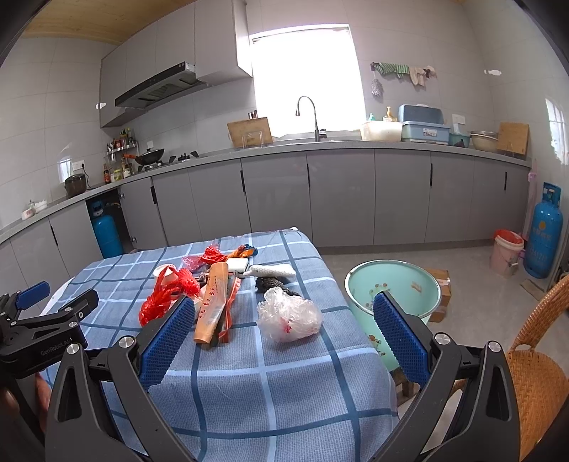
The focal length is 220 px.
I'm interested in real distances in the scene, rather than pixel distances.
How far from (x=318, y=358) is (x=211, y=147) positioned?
2.056 metres

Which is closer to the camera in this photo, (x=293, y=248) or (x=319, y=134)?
(x=293, y=248)

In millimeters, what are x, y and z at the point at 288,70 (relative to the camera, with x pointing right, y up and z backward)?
(60, 1423, -1538)

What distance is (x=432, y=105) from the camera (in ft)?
4.554

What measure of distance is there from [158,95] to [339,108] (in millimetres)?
1775

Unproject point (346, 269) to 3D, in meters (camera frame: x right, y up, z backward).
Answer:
(0.413, -0.235, -1.358)

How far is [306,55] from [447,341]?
2130 mm

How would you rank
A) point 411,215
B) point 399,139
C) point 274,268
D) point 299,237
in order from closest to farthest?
point 274,268
point 299,237
point 399,139
point 411,215

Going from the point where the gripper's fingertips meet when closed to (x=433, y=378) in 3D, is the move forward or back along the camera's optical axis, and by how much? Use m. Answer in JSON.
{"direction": "back", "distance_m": 0.084}

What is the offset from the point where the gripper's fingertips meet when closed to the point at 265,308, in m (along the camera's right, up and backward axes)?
(-0.025, -0.078, -0.191)

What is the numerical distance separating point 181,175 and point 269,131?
2.573 feet

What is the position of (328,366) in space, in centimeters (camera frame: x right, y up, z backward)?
(6.7, -19.0, -26.8)

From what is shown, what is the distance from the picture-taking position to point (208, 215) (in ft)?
5.179

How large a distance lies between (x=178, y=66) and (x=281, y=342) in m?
1.901

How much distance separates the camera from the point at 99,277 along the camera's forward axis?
54.4cm

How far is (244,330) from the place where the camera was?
35.6cm

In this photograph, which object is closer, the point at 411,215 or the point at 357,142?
the point at 357,142

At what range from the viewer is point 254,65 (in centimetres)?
155.8

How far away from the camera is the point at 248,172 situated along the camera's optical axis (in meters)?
1.395

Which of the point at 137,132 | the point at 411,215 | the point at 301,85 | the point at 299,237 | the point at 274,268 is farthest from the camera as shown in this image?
the point at 137,132

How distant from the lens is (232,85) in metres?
1.659

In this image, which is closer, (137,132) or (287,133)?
(287,133)

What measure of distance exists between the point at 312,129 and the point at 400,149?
82.1cm

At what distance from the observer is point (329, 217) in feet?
4.673

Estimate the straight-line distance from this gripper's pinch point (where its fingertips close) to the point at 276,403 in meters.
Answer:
0.214

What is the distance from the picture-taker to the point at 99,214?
1.526m

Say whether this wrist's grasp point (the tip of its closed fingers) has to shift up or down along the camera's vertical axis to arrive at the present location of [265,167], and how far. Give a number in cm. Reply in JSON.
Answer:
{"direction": "up", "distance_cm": 45.9}
